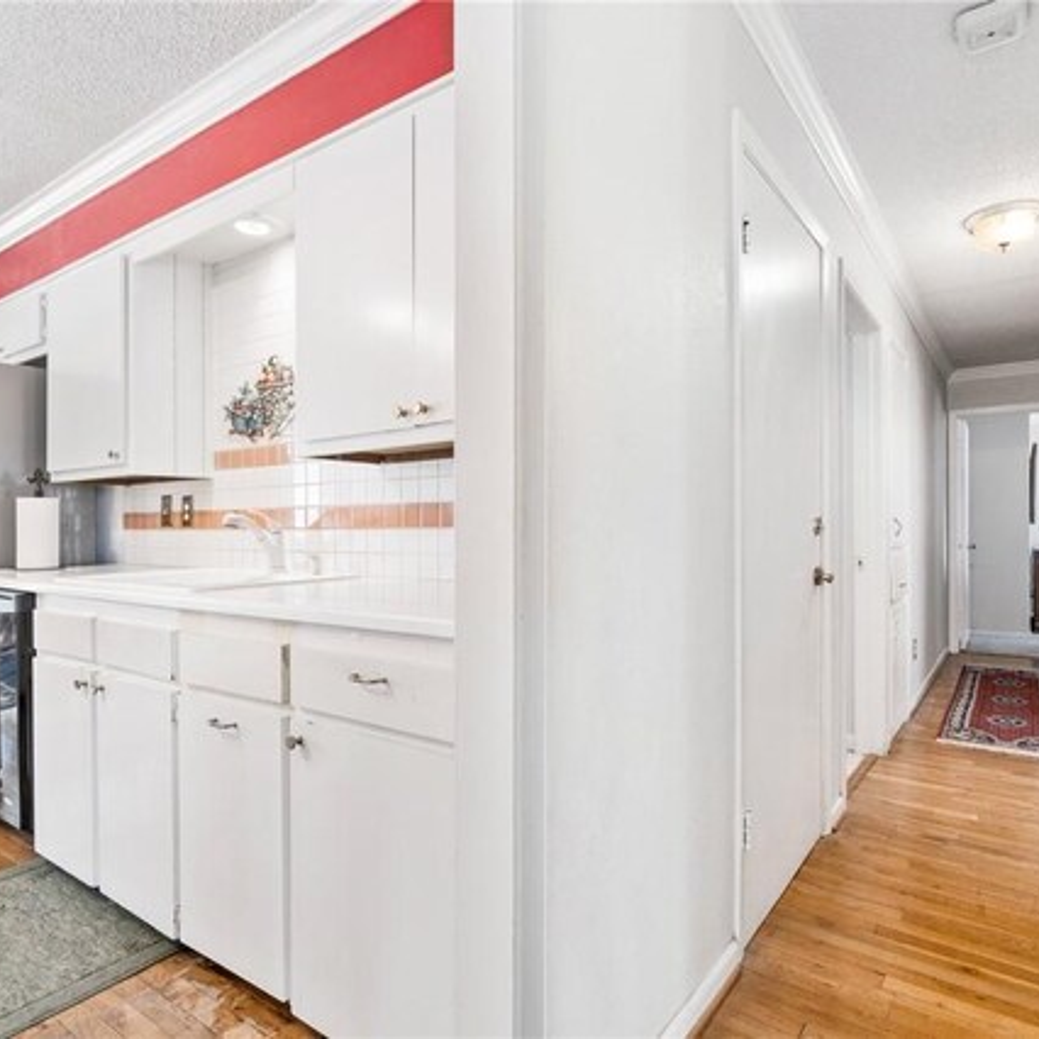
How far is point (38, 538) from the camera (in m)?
3.006
